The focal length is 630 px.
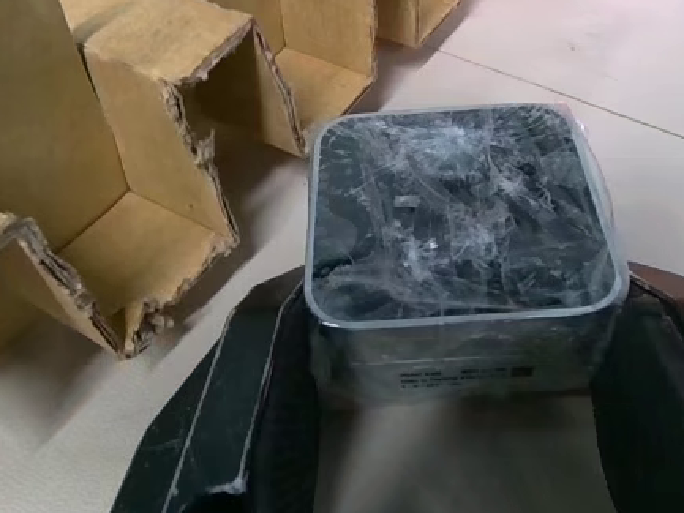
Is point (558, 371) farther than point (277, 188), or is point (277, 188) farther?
point (277, 188)

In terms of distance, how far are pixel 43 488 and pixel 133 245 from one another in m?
0.037

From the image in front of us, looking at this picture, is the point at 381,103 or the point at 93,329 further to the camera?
the point at 381,103

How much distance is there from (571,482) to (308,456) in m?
0.036

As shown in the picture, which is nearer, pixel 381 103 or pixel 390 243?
pixel 390 243

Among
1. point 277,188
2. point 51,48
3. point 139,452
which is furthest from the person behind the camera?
point 277,188

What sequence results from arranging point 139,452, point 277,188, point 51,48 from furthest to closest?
point 277,188 → point 51,48 → point 139,452

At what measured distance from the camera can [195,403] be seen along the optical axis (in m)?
0.071

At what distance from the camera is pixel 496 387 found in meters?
0.090

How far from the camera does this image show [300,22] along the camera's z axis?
12.5 cm

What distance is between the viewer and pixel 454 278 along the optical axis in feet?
0.260

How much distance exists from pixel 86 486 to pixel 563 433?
0.068m

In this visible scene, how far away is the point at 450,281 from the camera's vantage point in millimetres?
79

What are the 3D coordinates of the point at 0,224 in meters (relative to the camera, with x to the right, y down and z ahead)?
(-0.036, -0.003, 0.069)

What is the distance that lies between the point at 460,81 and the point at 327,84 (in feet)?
0.129

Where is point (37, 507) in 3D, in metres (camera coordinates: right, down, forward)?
(-0.042, 0.035, 0.090)

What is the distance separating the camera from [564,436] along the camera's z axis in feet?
0.285

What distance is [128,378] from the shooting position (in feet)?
0.327

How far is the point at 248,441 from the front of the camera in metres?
0.063

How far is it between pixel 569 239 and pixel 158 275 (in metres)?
0.060

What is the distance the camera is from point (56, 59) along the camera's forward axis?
9.1 cm

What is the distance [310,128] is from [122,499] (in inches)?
2.76

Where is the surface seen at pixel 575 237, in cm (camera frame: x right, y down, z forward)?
(3.1, -0.3, 8.0)
